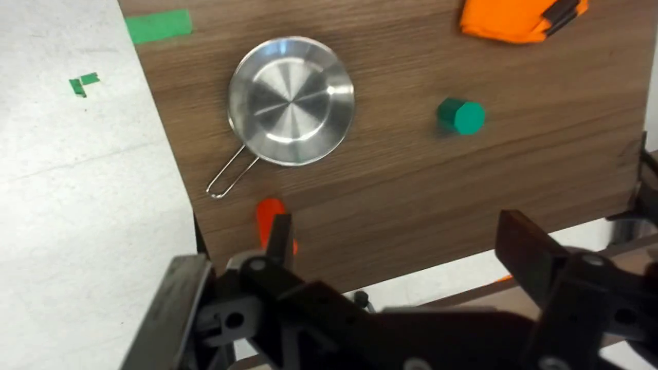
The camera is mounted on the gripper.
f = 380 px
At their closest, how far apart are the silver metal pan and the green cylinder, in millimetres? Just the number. 109
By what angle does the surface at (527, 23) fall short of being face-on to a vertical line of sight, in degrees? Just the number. 3
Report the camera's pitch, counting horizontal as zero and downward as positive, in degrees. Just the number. 66
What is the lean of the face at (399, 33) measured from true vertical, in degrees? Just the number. 90
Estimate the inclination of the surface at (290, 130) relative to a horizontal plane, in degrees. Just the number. 2
